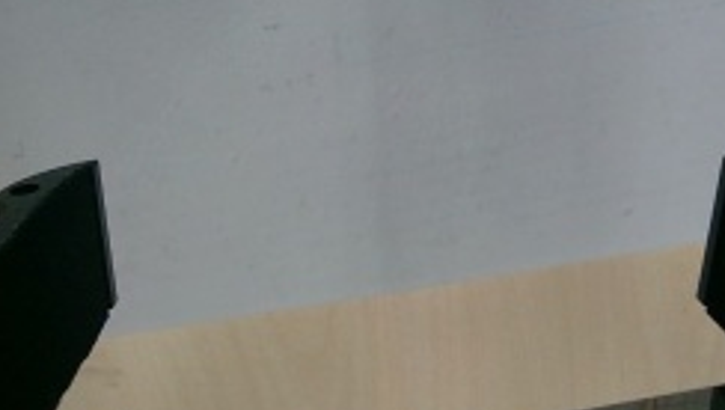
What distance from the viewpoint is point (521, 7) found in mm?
289

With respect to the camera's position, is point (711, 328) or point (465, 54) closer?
point (465, 54)

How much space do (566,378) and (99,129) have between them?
11.93 inches

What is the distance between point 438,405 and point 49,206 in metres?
0.350

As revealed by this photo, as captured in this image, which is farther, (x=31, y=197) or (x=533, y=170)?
(x=533, y=170)

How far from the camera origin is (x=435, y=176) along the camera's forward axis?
1.043 feet

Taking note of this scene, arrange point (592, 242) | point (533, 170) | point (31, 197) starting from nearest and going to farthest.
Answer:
1. point (31, 197)
2. point (533, 170)
3. point (592, 242)

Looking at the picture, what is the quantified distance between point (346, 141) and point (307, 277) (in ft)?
0.247

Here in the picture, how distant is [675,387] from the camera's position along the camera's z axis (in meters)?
0.421

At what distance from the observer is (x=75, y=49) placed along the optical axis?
0.889 ft

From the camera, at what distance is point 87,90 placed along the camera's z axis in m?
0.279

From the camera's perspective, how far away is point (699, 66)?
1.023ft

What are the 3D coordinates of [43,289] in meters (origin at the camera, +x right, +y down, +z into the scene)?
(-0.040, 0.011, 0.081)

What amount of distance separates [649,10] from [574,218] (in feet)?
0.353

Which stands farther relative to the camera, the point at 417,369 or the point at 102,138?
the point at 417,369

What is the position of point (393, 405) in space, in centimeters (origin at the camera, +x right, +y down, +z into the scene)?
(1.8, 11.8, 39.6)

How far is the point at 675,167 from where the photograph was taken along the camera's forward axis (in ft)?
1.092

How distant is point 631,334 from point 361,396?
16.4 centimetres

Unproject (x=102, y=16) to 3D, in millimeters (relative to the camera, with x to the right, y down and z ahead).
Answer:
(-112, -81, 267)

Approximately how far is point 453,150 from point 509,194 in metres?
0.039

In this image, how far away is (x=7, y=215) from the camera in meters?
0.079

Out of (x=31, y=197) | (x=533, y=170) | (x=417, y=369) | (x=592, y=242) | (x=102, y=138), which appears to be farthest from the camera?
(x=417, y=369)

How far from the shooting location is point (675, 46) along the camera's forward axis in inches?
12.04
